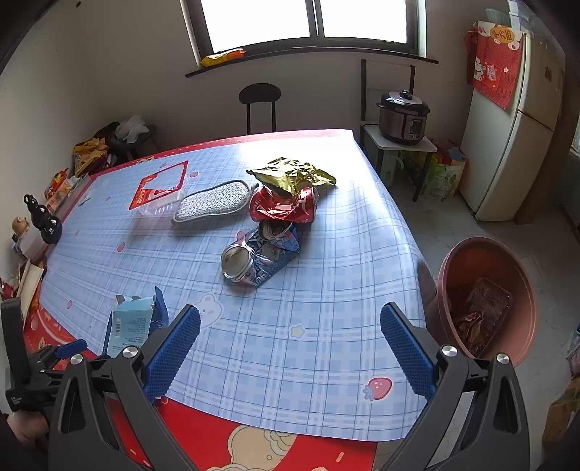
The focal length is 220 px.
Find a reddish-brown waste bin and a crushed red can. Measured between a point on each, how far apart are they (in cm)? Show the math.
Reddish-brown waste bin: pixel (476, 257), depth ≈ 33.2 cm
Crushed red can: pixel (266, 205), depth ≈ 33.0 cm
Difference in the image plane ≈ 41.9 cm
Depth difference = 33.2 - 33.0 = 0.2 cm
Straight-line distance = √(difference in the image plane² + depth difference²) = √(41.9² + 0.2²) = 41.9 cm
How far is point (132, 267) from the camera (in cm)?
35.5
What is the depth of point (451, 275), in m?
0.350
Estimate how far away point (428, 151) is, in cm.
100.7
